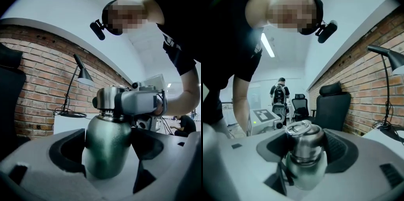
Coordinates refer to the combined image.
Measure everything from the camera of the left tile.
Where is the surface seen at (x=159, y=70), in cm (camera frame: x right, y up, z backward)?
(256.1, 134.5, -167.9)

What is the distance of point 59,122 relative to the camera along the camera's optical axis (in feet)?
0.914

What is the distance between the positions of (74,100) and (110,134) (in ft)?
1.802

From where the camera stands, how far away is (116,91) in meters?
0.065

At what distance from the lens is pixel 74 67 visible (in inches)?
20.72

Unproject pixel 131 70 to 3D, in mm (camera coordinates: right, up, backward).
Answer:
(644, 644, -1060)

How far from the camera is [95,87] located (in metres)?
0.701

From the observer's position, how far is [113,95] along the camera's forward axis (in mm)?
66

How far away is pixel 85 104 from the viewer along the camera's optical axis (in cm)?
62.6

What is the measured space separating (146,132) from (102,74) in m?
0.800

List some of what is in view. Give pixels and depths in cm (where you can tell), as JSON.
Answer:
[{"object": "brick wall", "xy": [35, 78]}, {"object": "lamp", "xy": [80, 74], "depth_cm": 44.5}, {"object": "bottle", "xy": [106, 145], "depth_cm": 6.9}]

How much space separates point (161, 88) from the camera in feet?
0.276

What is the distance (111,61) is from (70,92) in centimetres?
60.7

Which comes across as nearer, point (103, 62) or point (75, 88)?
point (75, 88)

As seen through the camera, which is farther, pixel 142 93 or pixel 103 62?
pixel 103 62

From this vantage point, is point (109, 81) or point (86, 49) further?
point (109, 81)

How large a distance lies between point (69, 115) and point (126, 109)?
1.410 feet

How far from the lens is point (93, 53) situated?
0.578 m
